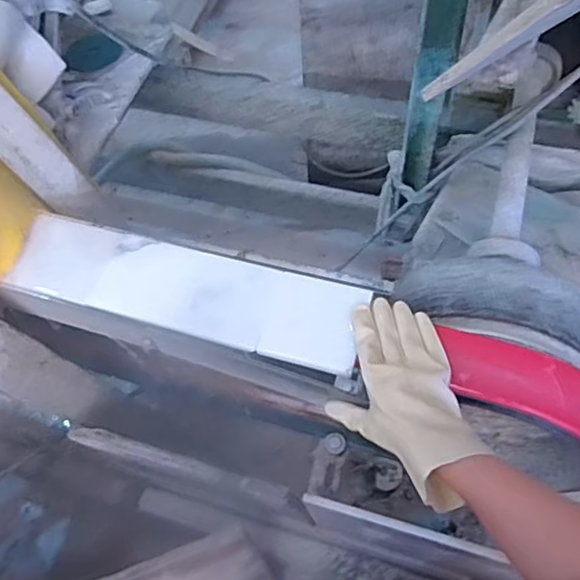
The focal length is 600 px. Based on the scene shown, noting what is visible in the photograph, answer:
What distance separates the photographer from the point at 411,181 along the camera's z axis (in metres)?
1.12

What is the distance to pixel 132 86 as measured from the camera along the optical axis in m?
0.95

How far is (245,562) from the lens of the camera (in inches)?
32.25

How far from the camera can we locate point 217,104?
1.36 metres

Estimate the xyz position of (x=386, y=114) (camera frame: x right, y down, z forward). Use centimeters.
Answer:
(19.6, -35.7, 121.2)

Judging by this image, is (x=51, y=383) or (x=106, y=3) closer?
(x=51, y=383)

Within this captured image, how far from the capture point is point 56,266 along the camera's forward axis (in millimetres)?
697

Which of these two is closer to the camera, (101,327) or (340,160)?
(101,327)

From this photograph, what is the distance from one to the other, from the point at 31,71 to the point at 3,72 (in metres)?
0.03

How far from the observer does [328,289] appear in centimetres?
66.2

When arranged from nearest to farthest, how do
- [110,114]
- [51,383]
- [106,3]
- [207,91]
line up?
[51,383], [110,114], [106,3], [207,91]

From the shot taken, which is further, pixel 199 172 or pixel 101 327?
pixel 199 172

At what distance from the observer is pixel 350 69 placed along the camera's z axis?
4.747 feet

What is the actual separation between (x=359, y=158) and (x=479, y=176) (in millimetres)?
663

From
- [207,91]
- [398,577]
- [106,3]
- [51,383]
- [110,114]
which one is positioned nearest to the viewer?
[51,383]

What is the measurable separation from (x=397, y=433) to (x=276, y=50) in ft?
6.87

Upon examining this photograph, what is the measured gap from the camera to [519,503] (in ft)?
1.44

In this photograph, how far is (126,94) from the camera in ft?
3.11

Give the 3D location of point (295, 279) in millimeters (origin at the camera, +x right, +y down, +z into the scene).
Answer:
(6, -12, 669)

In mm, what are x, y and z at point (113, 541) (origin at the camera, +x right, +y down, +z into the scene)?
(-382, 543, 1286)

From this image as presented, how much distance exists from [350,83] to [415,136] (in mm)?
504

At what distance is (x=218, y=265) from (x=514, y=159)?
52.1 cm

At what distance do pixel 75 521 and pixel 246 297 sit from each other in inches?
35.99
